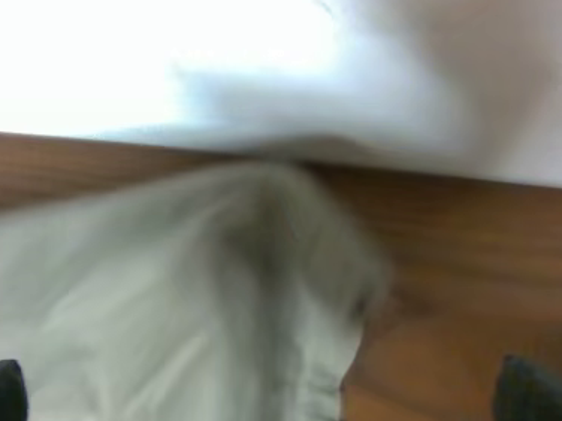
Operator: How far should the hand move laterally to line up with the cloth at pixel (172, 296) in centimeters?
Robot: left by 4 centimetres
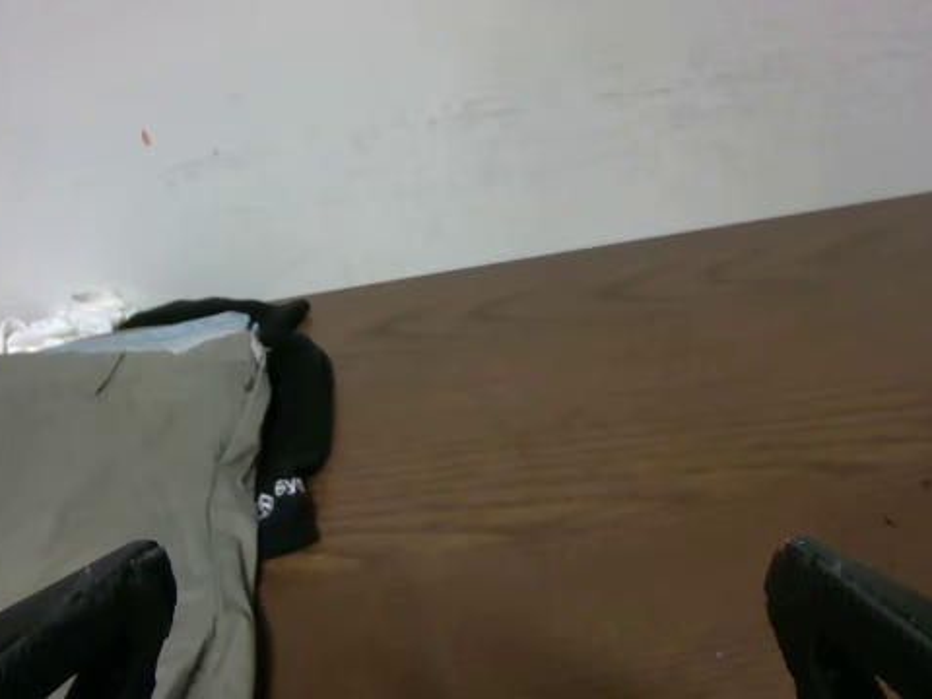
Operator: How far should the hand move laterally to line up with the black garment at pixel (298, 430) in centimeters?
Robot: left by 11 centimetres
